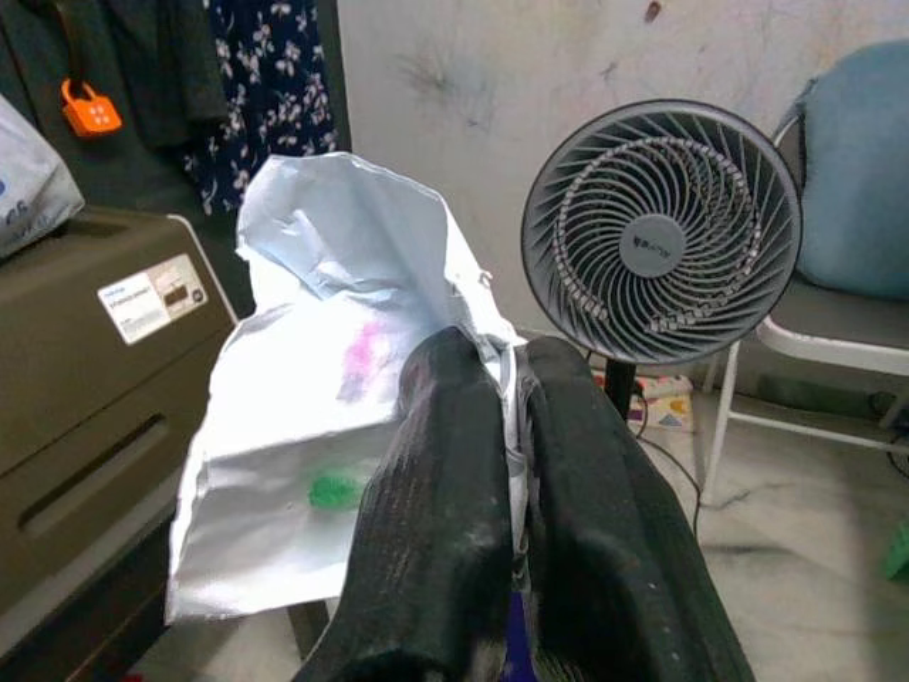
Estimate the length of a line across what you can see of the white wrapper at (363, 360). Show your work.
True size ~ 8.0 cm
Opposite edges: (310, 600), (404, 177)
Size in pixels = sqrt((404 - 310)**2 + (600 - 177)**2) = 433 px
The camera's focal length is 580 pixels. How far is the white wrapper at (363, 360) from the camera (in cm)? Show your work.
Distance = focal length * true size / size in pixels = 580 * 8.0 / 433 = 10.7 cm
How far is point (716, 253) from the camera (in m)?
0.55
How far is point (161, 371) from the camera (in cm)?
51.2
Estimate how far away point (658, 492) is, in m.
0.06
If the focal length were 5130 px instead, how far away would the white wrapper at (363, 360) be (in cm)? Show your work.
Distance = focal length * true size / size in pixels = 5130 * 8.0 / 433 = 94.8 cm
